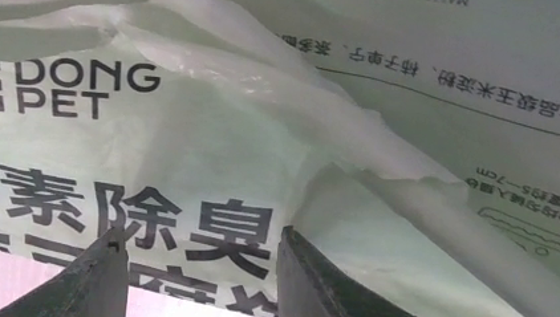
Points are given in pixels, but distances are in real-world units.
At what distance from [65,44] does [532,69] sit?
96mm

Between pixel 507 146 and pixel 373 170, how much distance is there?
0.03m

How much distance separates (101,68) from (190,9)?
0.075ft

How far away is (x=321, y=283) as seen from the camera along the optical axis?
0.346 feet

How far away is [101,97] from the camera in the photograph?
0.12 m

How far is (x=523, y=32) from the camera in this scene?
0.12 meters

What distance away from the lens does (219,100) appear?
0.398ft

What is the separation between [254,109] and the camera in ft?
0.40

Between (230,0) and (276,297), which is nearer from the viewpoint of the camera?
(230,0)

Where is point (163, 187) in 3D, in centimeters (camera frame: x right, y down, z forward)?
(-2.8, 0.7, 13.5)

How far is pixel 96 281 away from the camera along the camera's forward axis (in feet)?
0.33

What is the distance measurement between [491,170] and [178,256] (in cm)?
7.7

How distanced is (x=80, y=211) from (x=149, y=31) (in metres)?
0.06

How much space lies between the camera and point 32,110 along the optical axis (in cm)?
12.7

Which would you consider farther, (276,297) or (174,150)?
(276,297)

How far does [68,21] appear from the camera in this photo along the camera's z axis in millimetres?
120

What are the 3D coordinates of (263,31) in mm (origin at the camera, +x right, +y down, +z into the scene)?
(-4, -26, 118)

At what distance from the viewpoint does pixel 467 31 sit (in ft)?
0.39

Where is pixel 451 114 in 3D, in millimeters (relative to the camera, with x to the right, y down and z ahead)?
(36, -9, 127)

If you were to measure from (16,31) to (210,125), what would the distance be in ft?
0.16
